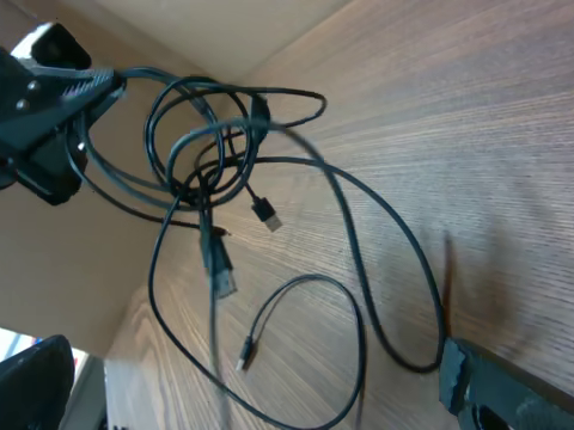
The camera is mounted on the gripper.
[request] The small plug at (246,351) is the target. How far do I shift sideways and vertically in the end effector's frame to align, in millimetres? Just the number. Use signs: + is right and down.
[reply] -17, 217
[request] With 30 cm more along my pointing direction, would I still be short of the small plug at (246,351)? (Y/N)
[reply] N.
